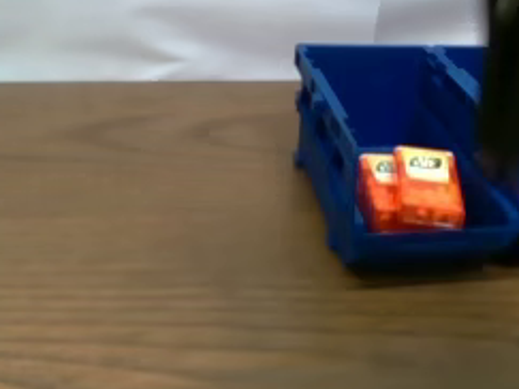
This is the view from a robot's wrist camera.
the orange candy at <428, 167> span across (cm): 3.6
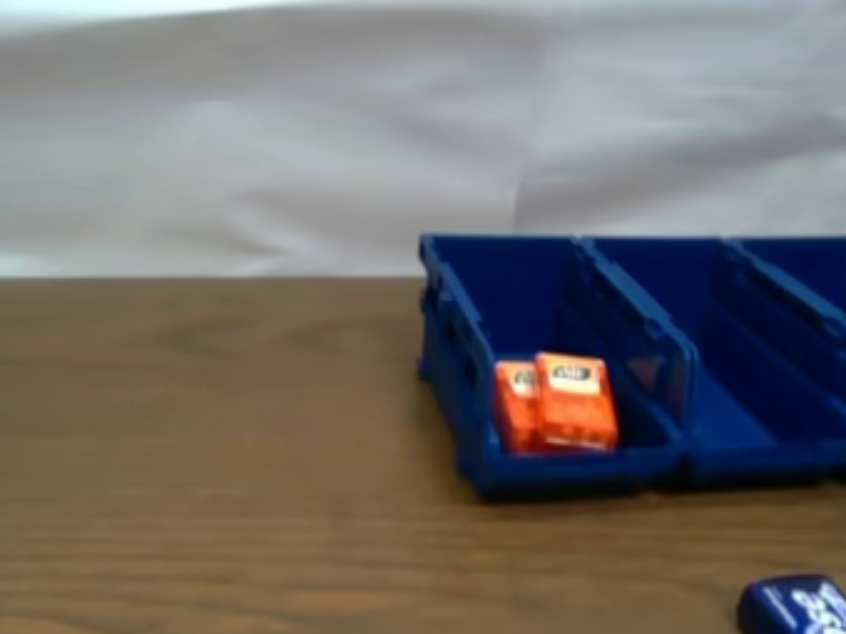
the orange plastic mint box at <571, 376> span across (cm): 3.6
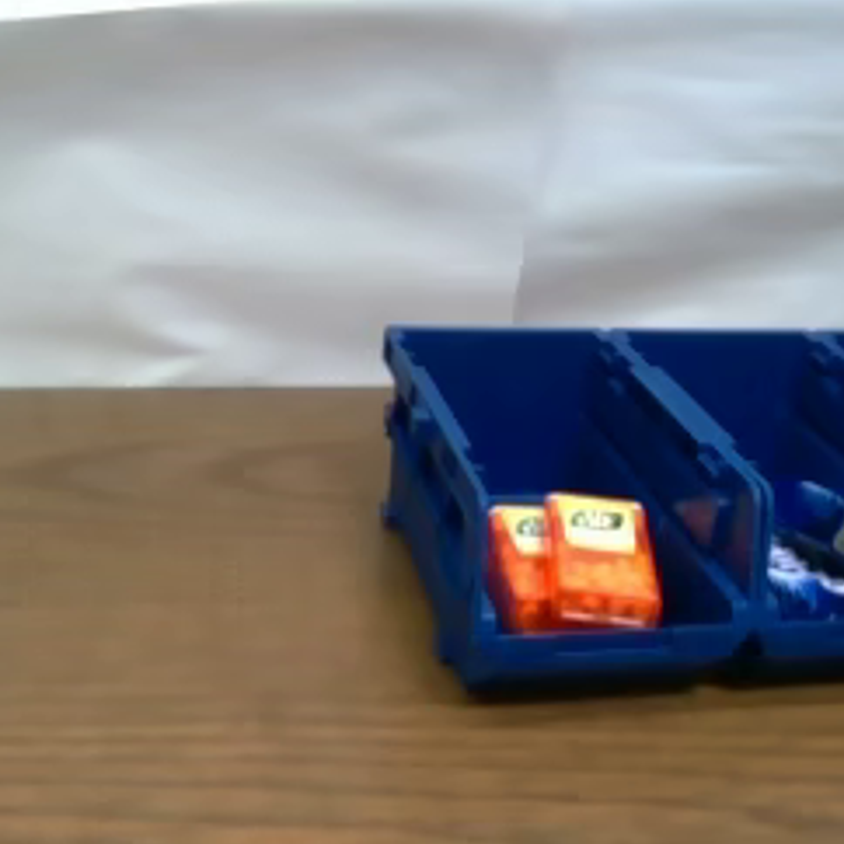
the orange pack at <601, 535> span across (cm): 3.7
